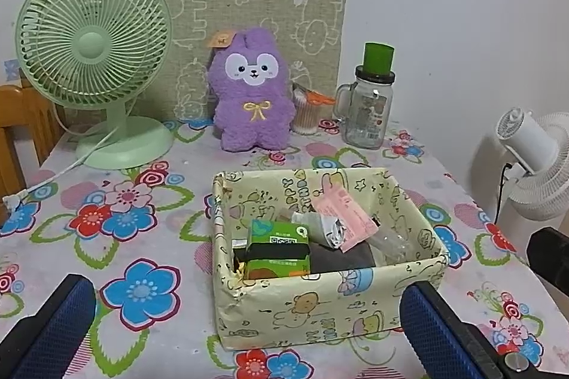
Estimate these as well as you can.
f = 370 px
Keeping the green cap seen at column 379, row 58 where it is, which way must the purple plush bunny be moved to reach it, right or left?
right
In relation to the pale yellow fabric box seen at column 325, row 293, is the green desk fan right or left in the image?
left
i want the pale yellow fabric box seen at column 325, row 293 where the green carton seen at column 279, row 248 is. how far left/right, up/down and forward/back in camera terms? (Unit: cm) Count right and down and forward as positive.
-3.1, -2.5, +5.1
